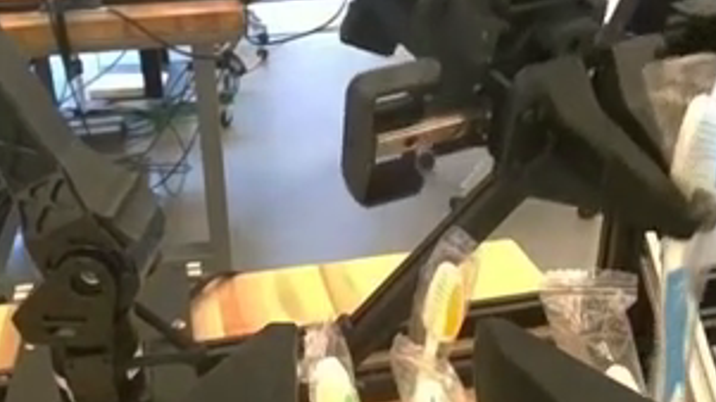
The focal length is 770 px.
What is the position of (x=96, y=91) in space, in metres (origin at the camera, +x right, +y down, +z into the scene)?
(-1.119, -0.467, 3.239)

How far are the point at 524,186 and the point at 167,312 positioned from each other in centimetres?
34.4

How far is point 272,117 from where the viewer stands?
341.8 cm

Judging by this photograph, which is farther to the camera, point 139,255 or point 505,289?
point 505,289

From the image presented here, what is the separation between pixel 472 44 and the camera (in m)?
0.311

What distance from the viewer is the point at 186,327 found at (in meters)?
0.567

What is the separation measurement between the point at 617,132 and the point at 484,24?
0.067 meters

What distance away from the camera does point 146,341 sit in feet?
1.784

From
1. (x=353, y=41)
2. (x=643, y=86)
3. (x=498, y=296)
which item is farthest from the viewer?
(x=498, y=296)

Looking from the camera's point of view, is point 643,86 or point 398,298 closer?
point 643,86

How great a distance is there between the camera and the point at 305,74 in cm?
393.4

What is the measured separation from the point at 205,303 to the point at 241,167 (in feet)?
7.751

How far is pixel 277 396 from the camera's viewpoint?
8.1 cm

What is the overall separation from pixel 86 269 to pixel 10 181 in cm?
6.5

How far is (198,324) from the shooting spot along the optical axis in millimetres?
599

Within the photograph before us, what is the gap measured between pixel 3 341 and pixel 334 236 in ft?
6.204

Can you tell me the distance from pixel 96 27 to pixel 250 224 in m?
1.061

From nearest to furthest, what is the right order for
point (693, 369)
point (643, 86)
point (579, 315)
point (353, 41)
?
point (579, 315), point (643, 86), point (353, 41), point (693, 369)

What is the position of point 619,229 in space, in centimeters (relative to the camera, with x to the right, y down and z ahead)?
(17.0, 1.9, 50.9)

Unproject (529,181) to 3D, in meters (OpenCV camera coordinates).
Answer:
(0.069, -0.008, 0.315)

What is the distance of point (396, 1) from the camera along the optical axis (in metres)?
0.367

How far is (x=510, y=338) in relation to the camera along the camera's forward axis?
0.098m
